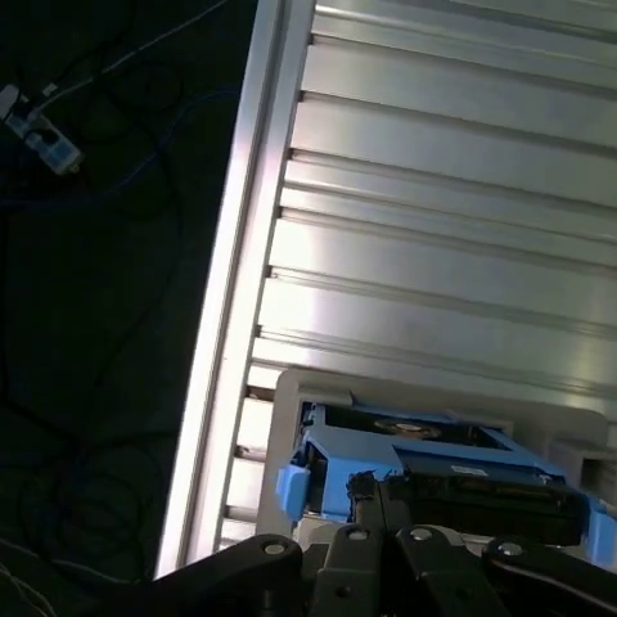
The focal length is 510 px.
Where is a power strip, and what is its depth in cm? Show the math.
Pixel: (32, 127)
Edges: (25, 145), (48, 121)
Span in pixels = √((48 − 25)² + (145 − 121)²) = 33 px
Real span ≈ 7.3 cm
Depth = focal length × real span ÷ span in pixels = 510 × 7.3 ÷ 33 = 112.8 cm
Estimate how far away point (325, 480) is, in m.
0.176
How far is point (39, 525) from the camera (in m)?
1.127
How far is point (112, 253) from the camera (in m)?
1.132
